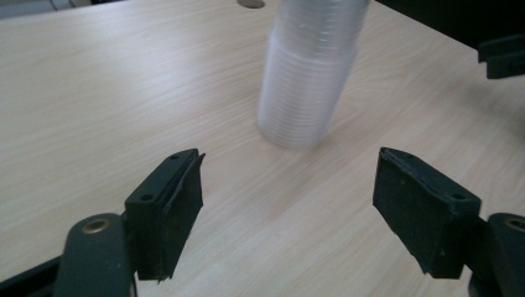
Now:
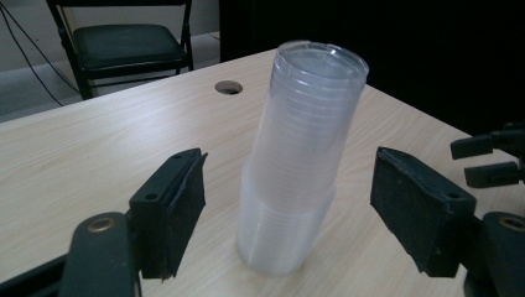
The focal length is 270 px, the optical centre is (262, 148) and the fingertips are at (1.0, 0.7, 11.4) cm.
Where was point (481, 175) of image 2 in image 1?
[502, 62]
